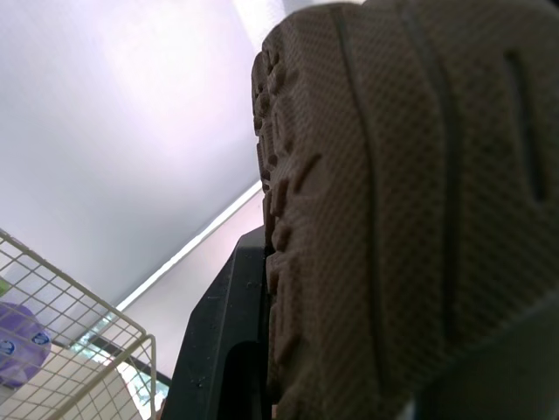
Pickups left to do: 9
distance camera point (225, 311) ~7.1 centimeters.
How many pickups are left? There are 9 pickups left to do.
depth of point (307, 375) ~6.7 centimeters.
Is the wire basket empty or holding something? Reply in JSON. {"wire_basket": "holding something"}
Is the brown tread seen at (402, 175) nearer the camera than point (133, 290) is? Yes.
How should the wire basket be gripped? Grip it by its top rim and lift slowly so the thin wires don't bend.
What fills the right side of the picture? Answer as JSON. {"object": "brown textured shoe sole"}
